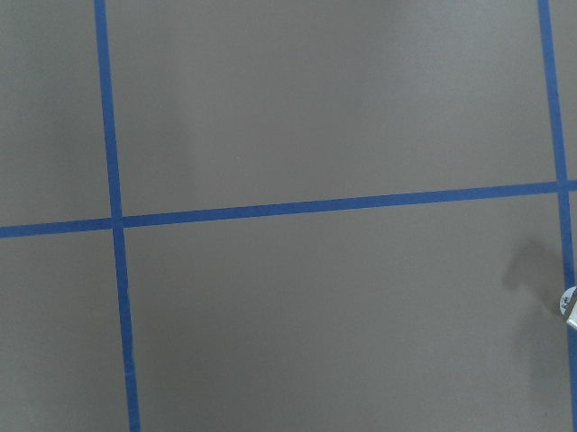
the surface at column 369, row 326 depth (from camera) (inches)	15.0
measured distance the surface at column 480, row 63 to the surface at column 269, row 97 (inches)	7.6
the surface at column 320, row 156 distance from lens (inches)	14.9
the surface at column 269, row 97 distance to camera (inches)	14.9
the surface at column 258, row 212 camera distance (inches)	15.0
the surface at column 131, row 85 z-depth (inches)	15.0
viewer distance to the surface at column 480, row 63 (inches)	14.8
